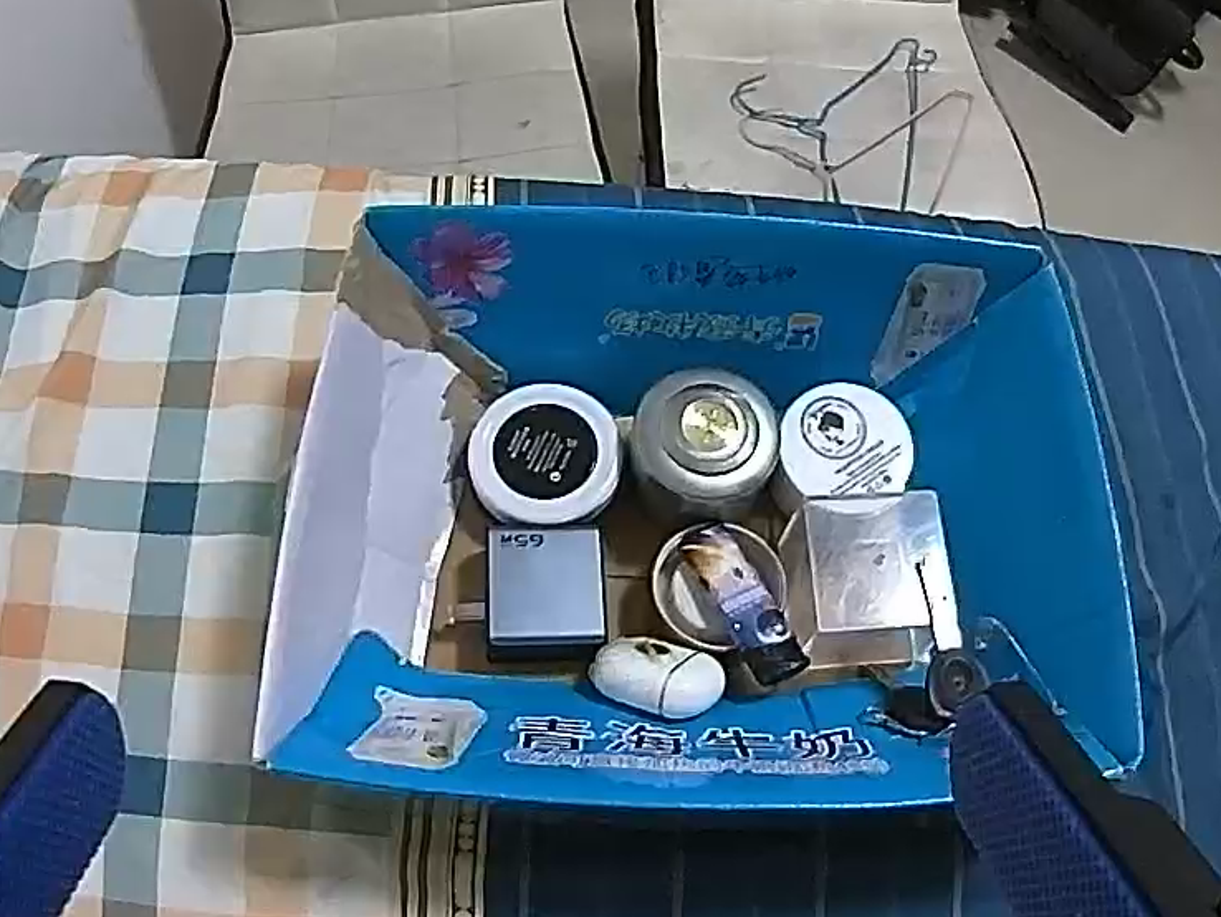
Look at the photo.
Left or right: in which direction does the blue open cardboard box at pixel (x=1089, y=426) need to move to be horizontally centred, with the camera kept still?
left
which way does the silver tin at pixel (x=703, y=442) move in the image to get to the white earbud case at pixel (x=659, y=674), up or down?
down
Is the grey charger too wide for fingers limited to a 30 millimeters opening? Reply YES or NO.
YES
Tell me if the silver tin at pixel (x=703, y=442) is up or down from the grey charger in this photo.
up
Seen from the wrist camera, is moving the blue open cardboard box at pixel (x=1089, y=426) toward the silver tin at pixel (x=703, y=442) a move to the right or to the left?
left
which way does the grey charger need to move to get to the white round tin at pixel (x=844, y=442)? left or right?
right
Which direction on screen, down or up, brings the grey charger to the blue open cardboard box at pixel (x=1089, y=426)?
up
